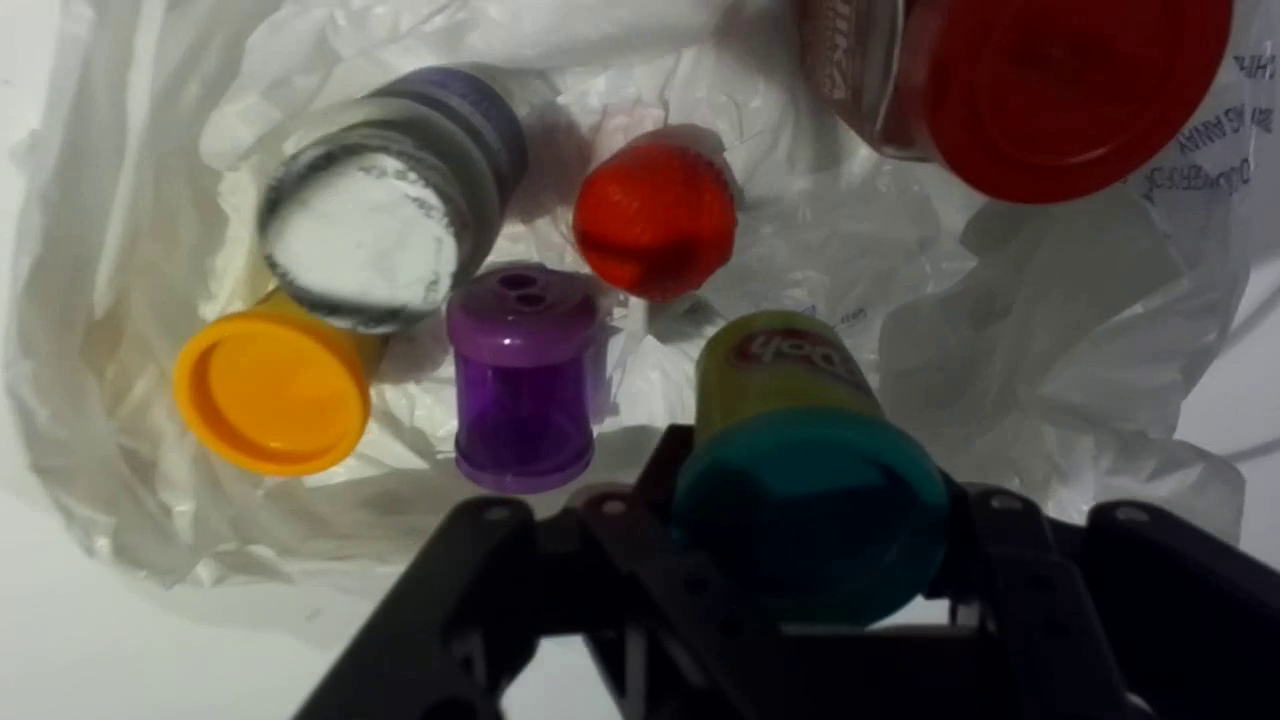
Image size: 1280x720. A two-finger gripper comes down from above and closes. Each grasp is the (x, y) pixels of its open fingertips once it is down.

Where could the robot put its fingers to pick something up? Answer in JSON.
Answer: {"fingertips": [[640, 68], [676, 317]]}

